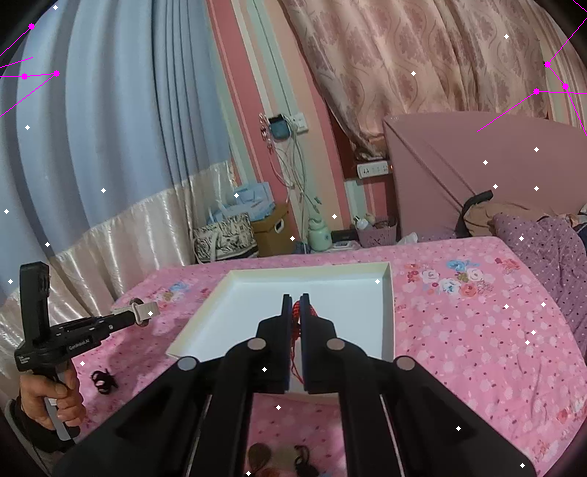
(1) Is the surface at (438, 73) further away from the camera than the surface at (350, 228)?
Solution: No
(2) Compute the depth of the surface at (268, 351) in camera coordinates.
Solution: 76 mm
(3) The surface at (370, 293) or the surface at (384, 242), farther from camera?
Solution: The surface at (384, 242)
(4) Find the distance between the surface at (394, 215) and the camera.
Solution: 1037 mm
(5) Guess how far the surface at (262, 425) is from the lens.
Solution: 197 mm
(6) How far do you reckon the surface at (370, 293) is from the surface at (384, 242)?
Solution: 707 mm
